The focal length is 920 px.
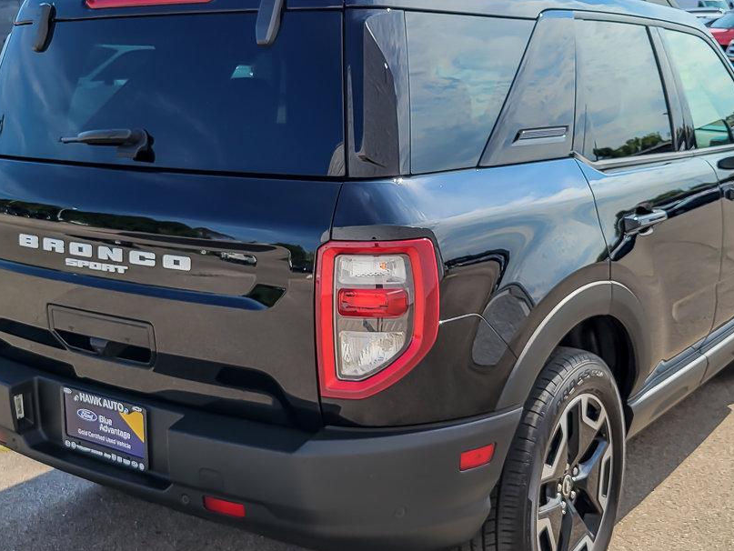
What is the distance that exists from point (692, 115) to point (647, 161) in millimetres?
562

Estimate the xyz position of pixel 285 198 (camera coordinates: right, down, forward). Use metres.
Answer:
(-0.20, -0.19, 2.28)

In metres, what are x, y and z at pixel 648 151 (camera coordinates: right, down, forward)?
(1.01, -0.45, 3.27)

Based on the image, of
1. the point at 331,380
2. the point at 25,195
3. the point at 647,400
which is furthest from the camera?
the point at 647,400

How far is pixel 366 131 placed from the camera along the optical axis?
2.26 m

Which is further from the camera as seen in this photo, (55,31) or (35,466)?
(35,466)

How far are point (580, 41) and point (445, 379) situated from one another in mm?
1331

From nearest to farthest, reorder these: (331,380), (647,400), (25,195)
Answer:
(331,380) → (25,195) → (647,400)

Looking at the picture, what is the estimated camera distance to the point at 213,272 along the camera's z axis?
2.36 meters

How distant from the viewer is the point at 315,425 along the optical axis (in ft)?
7.59

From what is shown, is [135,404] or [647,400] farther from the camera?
[647,400]

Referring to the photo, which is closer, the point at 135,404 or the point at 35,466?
the point at 135,404

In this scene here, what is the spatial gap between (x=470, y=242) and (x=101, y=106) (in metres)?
1.19

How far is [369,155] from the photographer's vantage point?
2251 mm

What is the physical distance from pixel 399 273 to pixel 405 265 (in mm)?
22

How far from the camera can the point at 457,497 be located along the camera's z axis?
2344 mm

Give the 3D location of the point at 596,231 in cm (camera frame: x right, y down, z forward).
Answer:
(70, -13, 278)

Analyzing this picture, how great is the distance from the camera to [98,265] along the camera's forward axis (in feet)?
8.37

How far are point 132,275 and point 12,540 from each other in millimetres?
1342

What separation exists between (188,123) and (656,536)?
2161 mm

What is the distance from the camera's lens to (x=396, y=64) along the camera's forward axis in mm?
2318

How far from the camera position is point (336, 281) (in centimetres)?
221

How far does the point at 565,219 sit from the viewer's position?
266 centimetres
